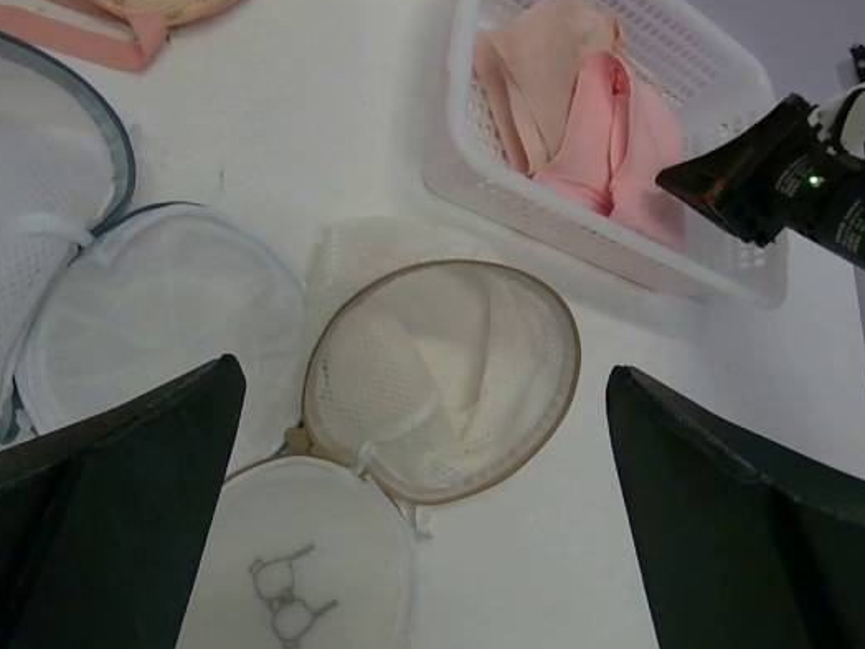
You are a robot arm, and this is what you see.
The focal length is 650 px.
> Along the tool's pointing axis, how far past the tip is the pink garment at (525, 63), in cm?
Estimated 39.0 centimeters.
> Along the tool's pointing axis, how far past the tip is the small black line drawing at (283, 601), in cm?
Estimated 1.8 centimeters.
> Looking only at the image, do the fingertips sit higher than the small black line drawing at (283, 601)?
Yes.
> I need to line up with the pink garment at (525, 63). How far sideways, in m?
Something like 0.062 meters right.
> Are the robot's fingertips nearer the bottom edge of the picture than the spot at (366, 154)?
Yes.
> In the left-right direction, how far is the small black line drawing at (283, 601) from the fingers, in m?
Estimate: 0.089 meters left.
